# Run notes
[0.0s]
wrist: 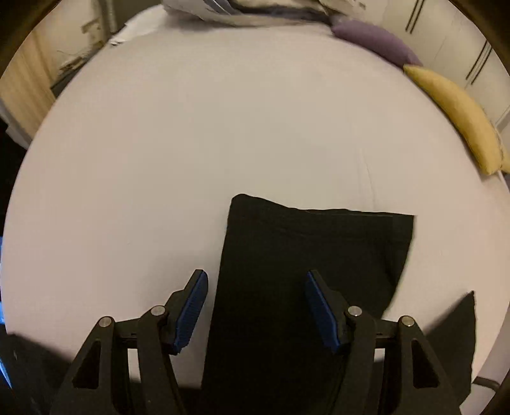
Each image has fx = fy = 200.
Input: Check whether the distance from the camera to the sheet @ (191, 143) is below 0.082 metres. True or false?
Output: False
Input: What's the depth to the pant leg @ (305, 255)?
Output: Roughly 0.138 metres
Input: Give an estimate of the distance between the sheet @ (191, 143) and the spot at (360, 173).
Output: Roughly 0.171 metres
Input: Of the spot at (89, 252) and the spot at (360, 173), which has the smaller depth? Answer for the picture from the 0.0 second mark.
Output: The spot at (89, 252)
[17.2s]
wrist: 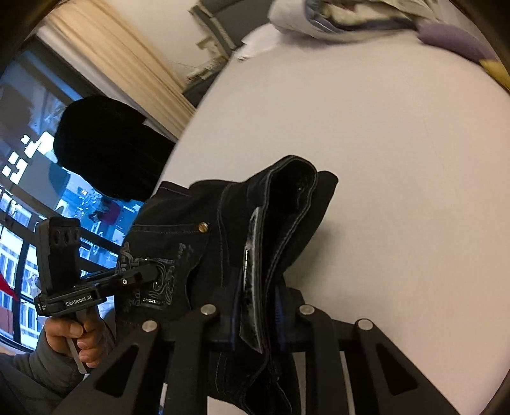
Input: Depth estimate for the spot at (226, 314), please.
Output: Roughly 0.083 metres
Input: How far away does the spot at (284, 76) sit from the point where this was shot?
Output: Roughly 0.495 metres
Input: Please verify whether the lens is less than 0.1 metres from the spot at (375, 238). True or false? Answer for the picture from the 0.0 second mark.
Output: False
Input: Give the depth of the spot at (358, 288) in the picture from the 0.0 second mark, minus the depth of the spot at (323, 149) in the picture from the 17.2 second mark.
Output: -0.164 metres
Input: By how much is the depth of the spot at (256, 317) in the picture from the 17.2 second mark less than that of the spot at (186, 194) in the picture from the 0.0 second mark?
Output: 0.060 metres
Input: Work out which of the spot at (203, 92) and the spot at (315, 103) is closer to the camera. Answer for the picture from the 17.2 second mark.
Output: The spot at (315, 103)
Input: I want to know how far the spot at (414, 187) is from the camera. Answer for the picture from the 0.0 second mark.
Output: Roughly 0.174 metres
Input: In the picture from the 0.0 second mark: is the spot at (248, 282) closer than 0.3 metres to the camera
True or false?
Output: True
